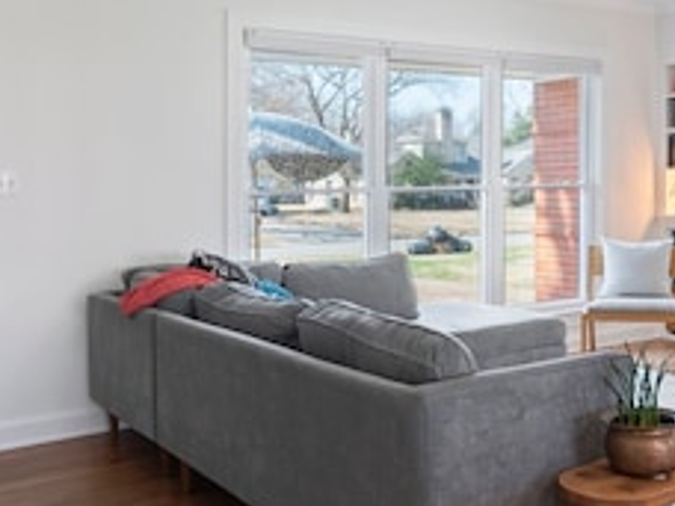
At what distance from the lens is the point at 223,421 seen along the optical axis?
3023 millimetres

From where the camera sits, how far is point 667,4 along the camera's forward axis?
6.32 m

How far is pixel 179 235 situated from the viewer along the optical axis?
4530 millimetres

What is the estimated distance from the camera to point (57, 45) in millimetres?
4143

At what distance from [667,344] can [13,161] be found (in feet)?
14.5

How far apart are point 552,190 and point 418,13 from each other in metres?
1.59

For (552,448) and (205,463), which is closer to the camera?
(552,448)

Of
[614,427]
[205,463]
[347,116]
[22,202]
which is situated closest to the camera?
[614,427]

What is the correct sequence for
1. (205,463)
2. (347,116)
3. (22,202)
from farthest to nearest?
(347,116) > (22,202) > (205,463)

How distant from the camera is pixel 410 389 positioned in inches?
85.8

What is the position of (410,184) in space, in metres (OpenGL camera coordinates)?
(0.43, 0.41, -5.41)

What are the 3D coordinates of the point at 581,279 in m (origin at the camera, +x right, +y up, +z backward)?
(1.65, -0.17, -6.16)

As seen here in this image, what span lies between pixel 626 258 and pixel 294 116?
2242 millimetres

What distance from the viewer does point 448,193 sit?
559 centimetres

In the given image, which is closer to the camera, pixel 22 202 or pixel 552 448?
pixel 552 448

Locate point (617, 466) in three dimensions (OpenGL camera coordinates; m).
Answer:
(0.67, -0.50, -2.21)

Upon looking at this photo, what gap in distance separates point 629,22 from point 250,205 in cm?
325

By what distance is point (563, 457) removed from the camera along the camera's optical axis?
2.34 metres

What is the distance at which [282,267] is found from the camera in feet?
14.9

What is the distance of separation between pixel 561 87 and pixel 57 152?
3.47m

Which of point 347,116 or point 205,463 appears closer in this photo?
point 205,463

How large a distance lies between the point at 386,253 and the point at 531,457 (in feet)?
9.82

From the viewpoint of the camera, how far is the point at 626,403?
234cm
